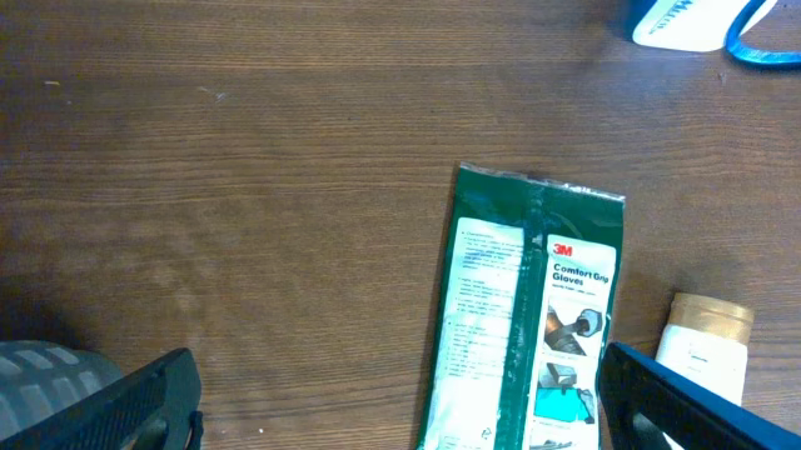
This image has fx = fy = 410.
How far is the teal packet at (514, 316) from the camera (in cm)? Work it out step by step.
Physical span ≈ 13.2 cm
Endpoints: (440, 306), (608, 329)
Span in the image = √((608 - 440)² + (329 - 306)²) = 170 px
Distance from the camera = focal length · physical span / span in the image = 410 · 13.2 / 170 = 31.8 cm
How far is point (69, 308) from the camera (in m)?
0.292
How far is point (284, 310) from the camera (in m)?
0.305
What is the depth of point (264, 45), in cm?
33.2
